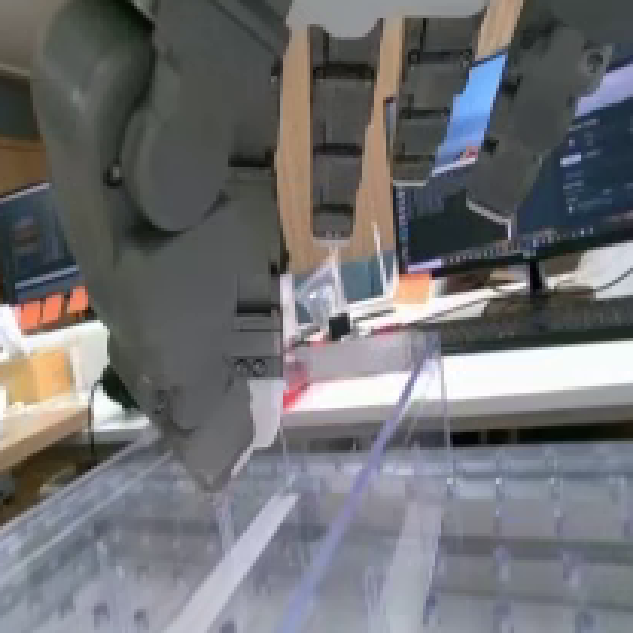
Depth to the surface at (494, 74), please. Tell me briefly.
Approximately 81.7 centimeters.
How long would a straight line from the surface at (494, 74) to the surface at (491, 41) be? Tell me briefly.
Best guess: 166.4 centimeters.
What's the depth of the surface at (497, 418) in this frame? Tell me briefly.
The camera is 49.1 centimeters from the surface at (497, 418).
